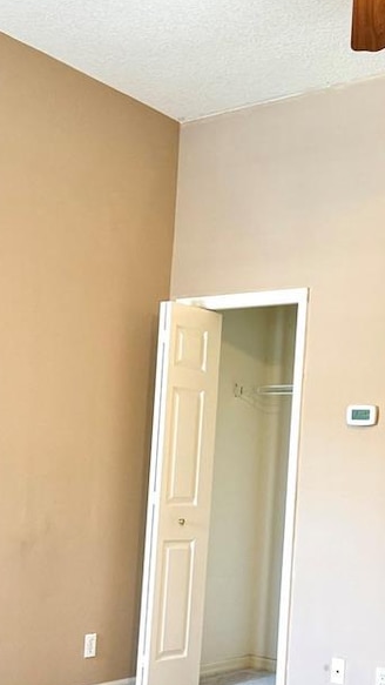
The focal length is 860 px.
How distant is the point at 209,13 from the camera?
12.6ft

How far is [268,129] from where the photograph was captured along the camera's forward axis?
4.74 meters

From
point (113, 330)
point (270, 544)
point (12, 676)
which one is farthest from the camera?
point (270, 544)

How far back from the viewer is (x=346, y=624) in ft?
12.8

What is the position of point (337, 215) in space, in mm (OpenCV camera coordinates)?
(721, -619, 4352)

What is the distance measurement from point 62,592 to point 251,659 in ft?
5.68

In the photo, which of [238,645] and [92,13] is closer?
[92,13]

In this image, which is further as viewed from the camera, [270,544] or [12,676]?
[270,544]

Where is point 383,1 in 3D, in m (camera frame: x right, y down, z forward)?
(0.57, -0.99, 2.68)

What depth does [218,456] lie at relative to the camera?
5.30m

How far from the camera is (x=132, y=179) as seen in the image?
4833mm

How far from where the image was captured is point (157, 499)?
4.46m

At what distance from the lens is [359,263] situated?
4.21 meters

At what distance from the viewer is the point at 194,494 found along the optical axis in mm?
4667

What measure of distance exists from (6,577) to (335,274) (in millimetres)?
2148

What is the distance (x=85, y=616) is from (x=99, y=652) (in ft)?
0.75

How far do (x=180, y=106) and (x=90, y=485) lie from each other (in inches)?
83.3

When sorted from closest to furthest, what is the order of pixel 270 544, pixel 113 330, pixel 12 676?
pixel 12 676
pixel 113 330
pixel 270 544

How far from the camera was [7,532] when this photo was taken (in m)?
4.00

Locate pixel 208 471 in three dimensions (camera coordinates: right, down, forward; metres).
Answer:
(0.09, 0.72, 4.77)

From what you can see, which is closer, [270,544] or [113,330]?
[113,330]

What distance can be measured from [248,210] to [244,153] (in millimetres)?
325

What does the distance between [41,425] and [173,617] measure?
48.7 inches
